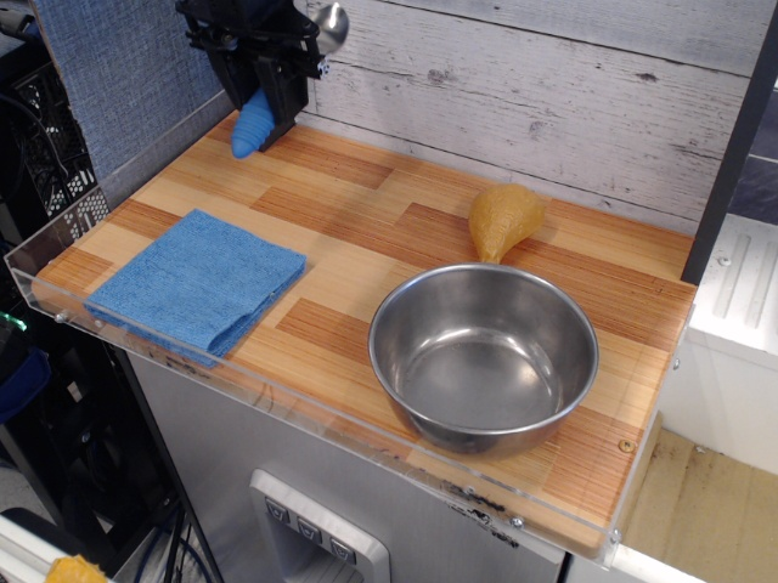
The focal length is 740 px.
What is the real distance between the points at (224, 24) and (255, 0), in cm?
2.5
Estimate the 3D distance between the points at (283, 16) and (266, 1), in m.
0.012
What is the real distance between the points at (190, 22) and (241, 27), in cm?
5.5
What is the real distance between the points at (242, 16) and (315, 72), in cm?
4.8
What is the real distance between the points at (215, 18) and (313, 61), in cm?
6.1
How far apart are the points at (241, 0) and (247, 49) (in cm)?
3.9
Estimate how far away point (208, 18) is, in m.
0.422
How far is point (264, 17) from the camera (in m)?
0.413
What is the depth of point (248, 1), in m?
0.398
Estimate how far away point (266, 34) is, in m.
0.404
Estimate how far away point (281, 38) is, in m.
0.402
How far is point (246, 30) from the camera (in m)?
0.408
